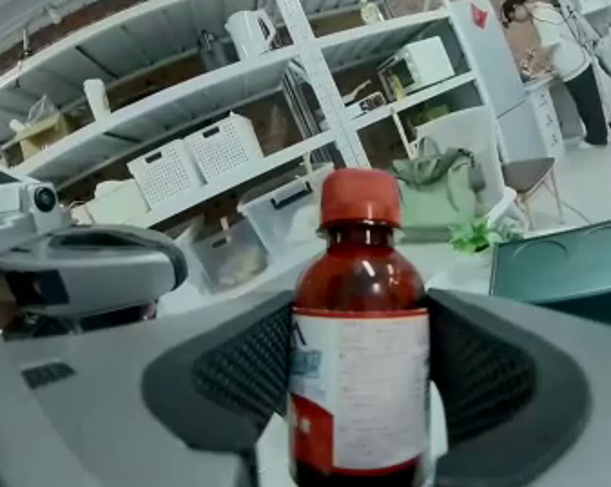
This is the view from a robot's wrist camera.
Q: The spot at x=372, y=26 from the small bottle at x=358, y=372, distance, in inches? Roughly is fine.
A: 57in
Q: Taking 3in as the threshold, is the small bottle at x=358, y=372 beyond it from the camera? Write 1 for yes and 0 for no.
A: 1
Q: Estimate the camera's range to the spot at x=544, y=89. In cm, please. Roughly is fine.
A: 145cm
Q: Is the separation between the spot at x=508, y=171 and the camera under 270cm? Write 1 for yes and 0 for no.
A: 1
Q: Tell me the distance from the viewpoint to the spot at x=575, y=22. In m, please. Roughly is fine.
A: 1.03m
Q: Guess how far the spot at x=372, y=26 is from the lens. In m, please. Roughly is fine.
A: 1.01m
